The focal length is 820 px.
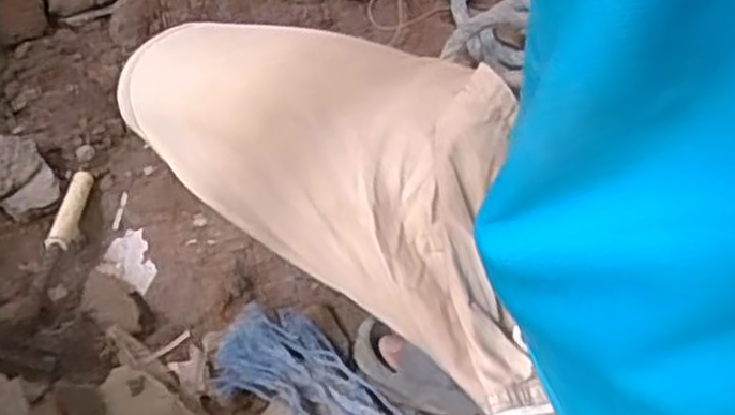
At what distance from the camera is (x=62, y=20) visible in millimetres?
1108

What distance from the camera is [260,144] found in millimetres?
628

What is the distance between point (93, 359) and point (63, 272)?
0.464 feet

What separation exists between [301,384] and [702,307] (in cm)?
60.5

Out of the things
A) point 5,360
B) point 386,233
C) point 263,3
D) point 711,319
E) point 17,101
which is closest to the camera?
point 711,319

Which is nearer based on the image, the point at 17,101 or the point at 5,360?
the point at 5,360

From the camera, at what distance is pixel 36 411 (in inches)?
31.37

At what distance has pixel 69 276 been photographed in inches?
37.72

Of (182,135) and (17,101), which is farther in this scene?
(17,101)

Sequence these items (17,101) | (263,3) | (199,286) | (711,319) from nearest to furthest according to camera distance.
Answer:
1. (711,319)
2. (199,286)
3. (17,101)
4. (263,3)

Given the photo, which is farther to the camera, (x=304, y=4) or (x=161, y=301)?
(x=304, y=4)

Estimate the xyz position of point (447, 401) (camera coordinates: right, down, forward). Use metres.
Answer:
(0.077, 0.189, 0.829)

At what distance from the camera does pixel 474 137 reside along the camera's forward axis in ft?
1.866

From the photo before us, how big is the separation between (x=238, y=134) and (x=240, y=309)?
0.319 meters

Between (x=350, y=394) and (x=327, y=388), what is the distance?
0.079ft

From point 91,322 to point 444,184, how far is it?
1.682 feet

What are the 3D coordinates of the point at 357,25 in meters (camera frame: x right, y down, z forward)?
(-0.016, -0.274, 1.215)

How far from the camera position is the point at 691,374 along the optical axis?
27.4 cm

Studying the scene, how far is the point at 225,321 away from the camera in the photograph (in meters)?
0.899

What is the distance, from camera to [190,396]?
2.745ft

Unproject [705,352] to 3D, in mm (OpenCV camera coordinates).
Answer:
(103, 44, 264)

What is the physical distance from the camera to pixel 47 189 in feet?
3.269

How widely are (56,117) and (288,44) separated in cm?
53.1
